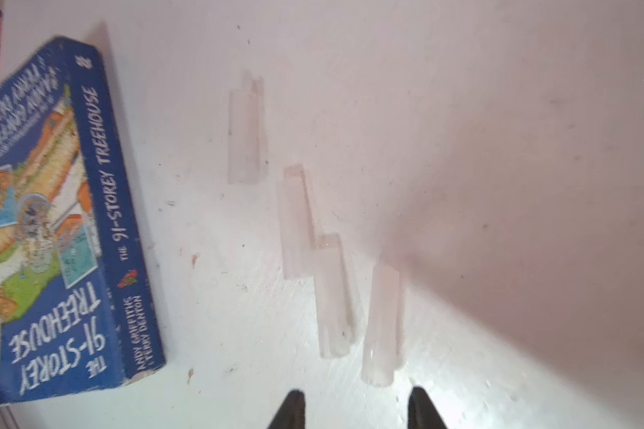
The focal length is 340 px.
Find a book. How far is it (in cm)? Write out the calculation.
Pixel: (37, 140)
Endpoints: (29, 59), (81, 391)
Size in pixels = √((81 − 29)² + (391 − 59)²) = 336 px
Real size ≈ 19.4 cm
Distance from the camera = focal length × real size ÷ size in pixels = 340 × 19.4 ÷ 336 = 19.6 cm
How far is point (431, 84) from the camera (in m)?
0.122
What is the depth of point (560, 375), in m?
0.107
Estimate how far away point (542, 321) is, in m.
0.109
